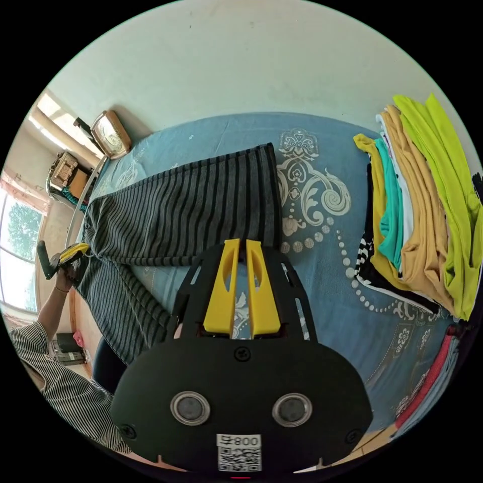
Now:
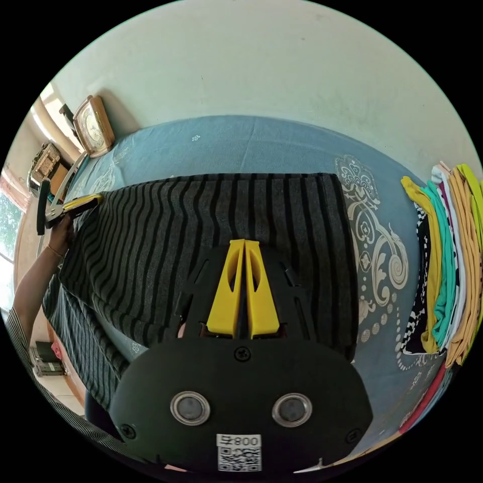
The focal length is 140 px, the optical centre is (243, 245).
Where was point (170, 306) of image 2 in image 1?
[171, 230]
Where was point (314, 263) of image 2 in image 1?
[248, 194]
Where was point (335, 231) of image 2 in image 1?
[262, 175]
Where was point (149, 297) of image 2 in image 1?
[160, 229]
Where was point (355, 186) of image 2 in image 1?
[295, 148]
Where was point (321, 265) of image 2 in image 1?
[252, 195]
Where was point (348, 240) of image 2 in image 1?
[271, 178]
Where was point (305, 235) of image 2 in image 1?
[244, 181]
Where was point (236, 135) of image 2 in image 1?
[215, 131]
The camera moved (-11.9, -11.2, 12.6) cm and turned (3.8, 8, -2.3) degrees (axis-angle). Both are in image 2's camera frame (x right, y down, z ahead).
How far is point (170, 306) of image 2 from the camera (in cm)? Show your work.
In image 1: (171, 230)
Lens distortion: too large to triangulate
Depth: about 17.6 cm
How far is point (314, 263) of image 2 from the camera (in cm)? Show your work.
In image 1: (248, 194)
Lens distortion: too large to triangulate
Depth: about 16.8 cm
